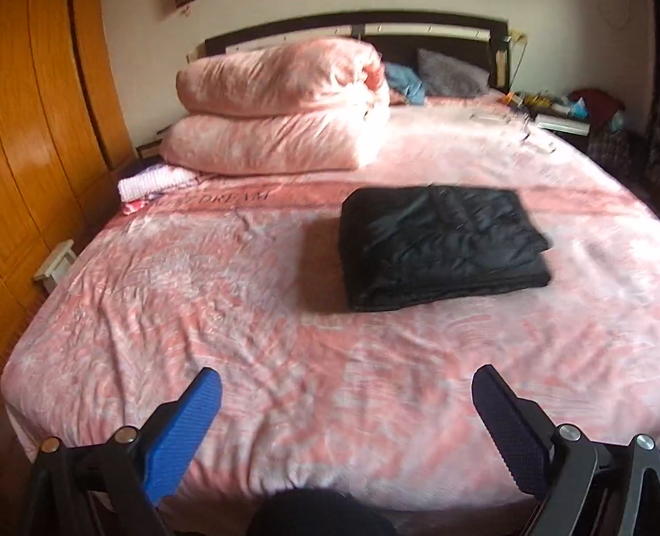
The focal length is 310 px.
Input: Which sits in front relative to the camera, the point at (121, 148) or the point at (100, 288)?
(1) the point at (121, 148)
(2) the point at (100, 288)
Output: (2) the point at (100, 288)
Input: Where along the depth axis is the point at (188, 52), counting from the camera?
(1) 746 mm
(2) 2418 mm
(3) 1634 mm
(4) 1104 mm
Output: (3) 1634 mm
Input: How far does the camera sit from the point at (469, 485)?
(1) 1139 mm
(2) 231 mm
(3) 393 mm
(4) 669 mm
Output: (2) 231 mm
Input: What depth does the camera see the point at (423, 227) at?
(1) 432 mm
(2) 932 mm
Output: (1) 432 mm
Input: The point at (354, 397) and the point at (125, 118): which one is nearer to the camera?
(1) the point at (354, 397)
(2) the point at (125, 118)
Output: (1) the point at (354, 397)
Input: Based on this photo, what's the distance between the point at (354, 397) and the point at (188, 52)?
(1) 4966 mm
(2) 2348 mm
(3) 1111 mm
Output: (2) 2348 mm
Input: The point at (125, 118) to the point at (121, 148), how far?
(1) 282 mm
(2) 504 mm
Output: (1) 282 mm
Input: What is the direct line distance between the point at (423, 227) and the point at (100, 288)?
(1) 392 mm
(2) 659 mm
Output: (2) 659 mm
